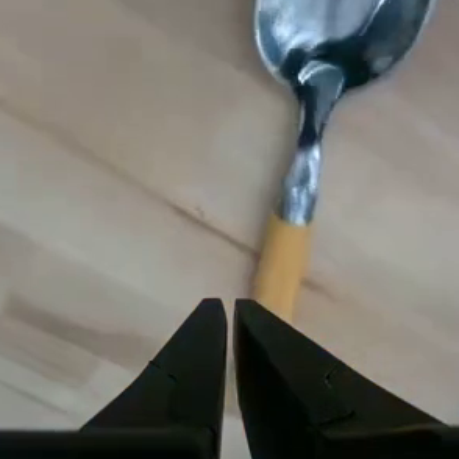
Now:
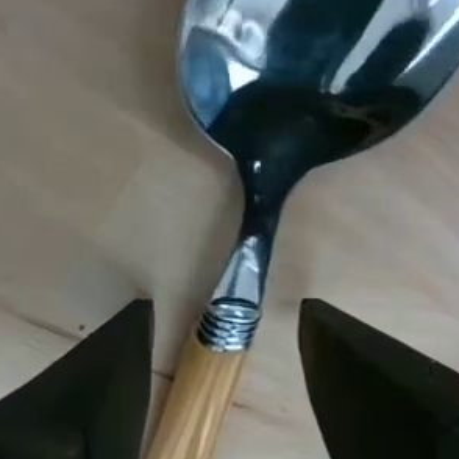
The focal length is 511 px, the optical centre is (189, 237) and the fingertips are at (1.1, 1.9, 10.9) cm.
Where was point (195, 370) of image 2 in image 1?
[276, 241]
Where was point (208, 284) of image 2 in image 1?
[283, 185]
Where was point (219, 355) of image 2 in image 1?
[291, 228]
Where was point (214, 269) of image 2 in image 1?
[285, 169]
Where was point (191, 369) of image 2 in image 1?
[273, 241]
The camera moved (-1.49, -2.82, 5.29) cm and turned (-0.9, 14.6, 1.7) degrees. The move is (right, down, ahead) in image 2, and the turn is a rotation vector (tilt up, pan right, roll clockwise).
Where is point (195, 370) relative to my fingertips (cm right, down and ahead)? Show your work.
Same point in image 1: (276, 241)
Lens distortion: small
With the camera's turn undone = (276, 241) rotated by (0.9, -14.6, -1.7) degrees = (145, 232)
Shift in y = 232 - 370 = -138 px
Pixels from centre = 232 - 237 = -5 px
Depth = (focal length * move down - pixels from centre * move ahead) / shift = (511 * (-2.82) - (-5) * 5.29) / (-138) = (-1441.02 - (-26.45)) / (-138) = -1414.57 / (-138) = 10.3 cm
Right of the camera = (x - centre x) * depth / focal length = (195 - 189) * 10.3 / 511 = 0.1 cm
Down from the camera = (y - centre y) * depth / focal length = (370 - 237) * 10.3 / 511 = 2.7 cm
Offset = (right, down, depth) - fingertips = (0.1, 2.7, 10.3) - (1.1, 1.9, 10.9) = (-1.0, 0.8, -0.6) cm
Is that point where the fingertips would close? yes
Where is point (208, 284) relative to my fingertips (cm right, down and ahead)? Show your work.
Same point in image 1: (283, 185)
Lens distortion: small
With the camera's turn undone = (283, 185) rotated by (0.9, -14.6, -1.7) degrees = (150, 177)
Shift in y = 177 - 284 = -107 px
Pixels from centre = 177 - 237 = -60 px
Depth = (focal length * move down - pixels from centre * move ahead) / shift = (511 * (-2.82) - (-60) * 5.29) / (-107) = (-1441.02 - (-317.4)) / (-107) = -1123.62 / (-107) = 10.5 cm
Right of the camera = (x - centre x) * depth / focal length = (208 - 189) * 10.5 / 511 = 0.4 cm
Down from the camera = (y - centre y) * depth / focal length = (284 - 237) * 10.5 / 511 = 1.0 cm
Offset = (right, down, depth) - fingertips = (0.4, 1.0, 10.5) - (1.1, 1.9, 10.9) = (-0.7, -0.9, -0.4) cm
Is that point where the fingertips would close? yes
